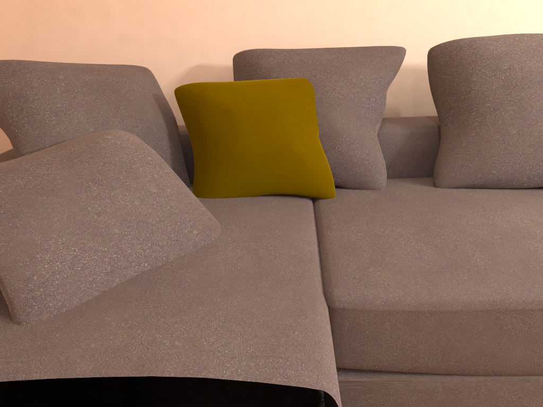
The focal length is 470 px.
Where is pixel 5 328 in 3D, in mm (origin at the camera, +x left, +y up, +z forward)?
(583, -273, 1028)

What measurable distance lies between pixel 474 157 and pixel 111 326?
4.68ft

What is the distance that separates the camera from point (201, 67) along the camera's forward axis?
7.84ft

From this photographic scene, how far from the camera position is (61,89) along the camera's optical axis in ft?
5.47

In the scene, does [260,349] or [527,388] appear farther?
[527,388]

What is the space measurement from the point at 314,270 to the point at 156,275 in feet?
1.38

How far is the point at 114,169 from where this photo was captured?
1.32 metres

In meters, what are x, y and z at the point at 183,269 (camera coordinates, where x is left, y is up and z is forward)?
(0.23, -0.17, 1.25)

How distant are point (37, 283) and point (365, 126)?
1.32 m

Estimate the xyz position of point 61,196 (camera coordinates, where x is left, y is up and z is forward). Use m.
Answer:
(0.53, 0.02, 1.19)

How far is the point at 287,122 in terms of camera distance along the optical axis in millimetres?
1785

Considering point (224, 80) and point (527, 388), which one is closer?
point (527, 388)

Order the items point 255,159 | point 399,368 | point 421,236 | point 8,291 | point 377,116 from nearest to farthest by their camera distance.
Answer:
point 8,291 < point 399,368 < point 421,236 < point 255,159 < point 377,116

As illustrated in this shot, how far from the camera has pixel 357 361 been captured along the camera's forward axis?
48.0 inches

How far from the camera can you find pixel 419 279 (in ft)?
3.95

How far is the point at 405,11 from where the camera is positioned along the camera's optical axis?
2256 mm

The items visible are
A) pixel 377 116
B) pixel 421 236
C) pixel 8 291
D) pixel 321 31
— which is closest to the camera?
pixel 8 291

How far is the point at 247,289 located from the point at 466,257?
0.60 meters

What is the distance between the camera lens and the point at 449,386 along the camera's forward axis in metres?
1.24

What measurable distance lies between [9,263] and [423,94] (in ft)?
6.64

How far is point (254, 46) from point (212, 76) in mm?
260

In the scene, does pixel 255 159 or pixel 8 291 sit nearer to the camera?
pixel 8 291

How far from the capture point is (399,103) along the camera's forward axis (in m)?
2.41
